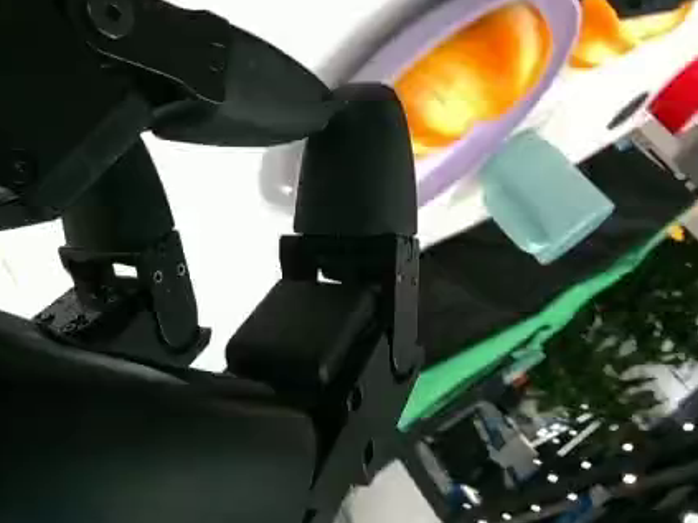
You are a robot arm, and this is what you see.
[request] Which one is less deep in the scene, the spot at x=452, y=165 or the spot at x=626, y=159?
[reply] the spot at x=452, y=165
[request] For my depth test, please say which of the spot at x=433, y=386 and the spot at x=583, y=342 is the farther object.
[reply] the spot at x=583, y=342
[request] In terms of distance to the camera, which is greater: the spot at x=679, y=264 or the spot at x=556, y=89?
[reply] the spot at x=679, y=264
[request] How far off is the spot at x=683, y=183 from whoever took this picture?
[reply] 1132 mm
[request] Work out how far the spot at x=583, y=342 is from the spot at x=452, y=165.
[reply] 3877 mm
